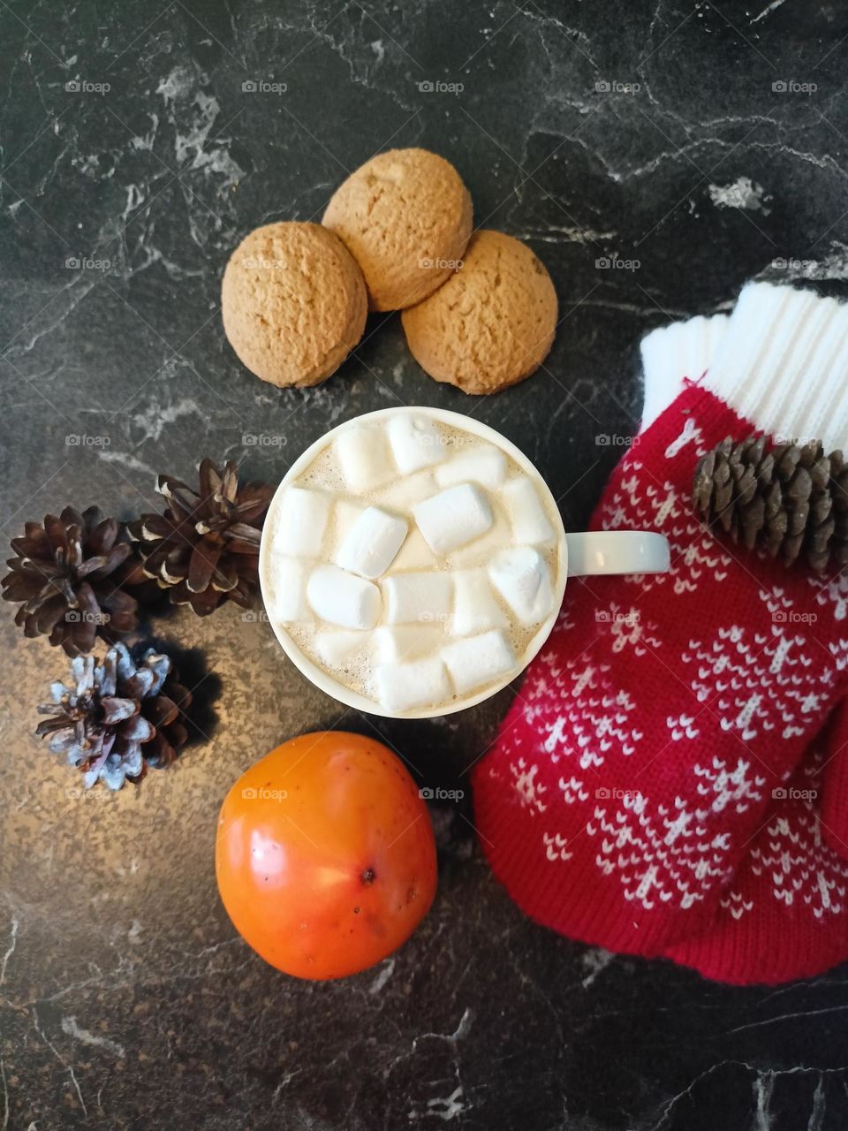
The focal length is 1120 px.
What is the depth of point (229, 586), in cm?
36.4
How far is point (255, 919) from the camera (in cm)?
34.3
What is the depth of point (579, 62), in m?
0.403
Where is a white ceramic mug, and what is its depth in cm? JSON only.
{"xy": [568, 564], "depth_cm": 32.3}
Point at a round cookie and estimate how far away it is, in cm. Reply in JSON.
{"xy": [293, 303], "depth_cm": 35.8}
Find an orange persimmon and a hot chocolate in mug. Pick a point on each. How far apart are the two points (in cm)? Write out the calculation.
Orange persimmon: at (326, 855), depth ~ 33.2 cm
Hot chocolate in mug: at (422, 564), depth ~ 31.9 cm
Offset across the image ~ 9.1 cm
Depth offset = 33.2 - 31.9 = 1.3 cm
Distance = sqrt(offset across the image**2 + depth offset**2) = sqrt(9.1**2 + 1.3**2) = 9.2 cm
